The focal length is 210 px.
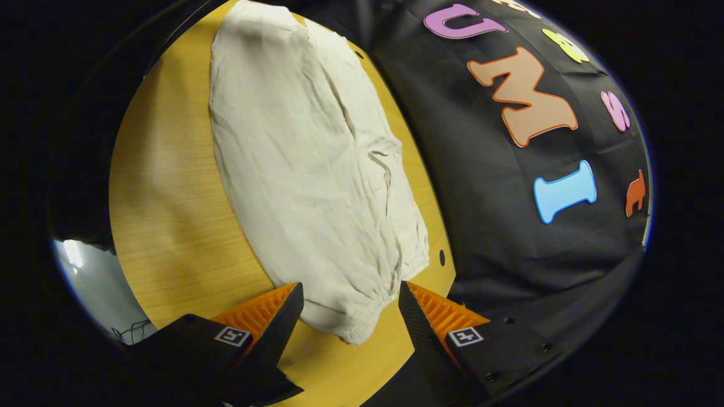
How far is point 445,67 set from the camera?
583mm

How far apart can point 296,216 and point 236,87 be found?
19.1cm

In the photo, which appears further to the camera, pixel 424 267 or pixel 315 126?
pixel 424 267

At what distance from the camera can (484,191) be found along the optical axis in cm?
59.3

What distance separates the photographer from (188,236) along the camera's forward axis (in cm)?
11.2

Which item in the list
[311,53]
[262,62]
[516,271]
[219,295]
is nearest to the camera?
[219,295]

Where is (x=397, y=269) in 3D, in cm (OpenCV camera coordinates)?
(5.5, 11.7, 29.6)

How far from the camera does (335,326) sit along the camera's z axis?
186mm

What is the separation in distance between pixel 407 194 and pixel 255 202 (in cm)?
35.4

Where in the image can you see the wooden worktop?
[162,189]

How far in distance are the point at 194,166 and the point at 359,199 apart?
21.0 centimetres

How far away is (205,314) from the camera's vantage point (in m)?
0.10

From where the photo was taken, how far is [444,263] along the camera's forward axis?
0.60 metres

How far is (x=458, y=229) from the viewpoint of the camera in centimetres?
68.2

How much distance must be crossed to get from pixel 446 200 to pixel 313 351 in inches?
26.53

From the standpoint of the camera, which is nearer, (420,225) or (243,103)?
(243,103)

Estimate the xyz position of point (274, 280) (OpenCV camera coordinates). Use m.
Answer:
(-0.079, 0.080, 0.159)

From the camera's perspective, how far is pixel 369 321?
8.63 inches
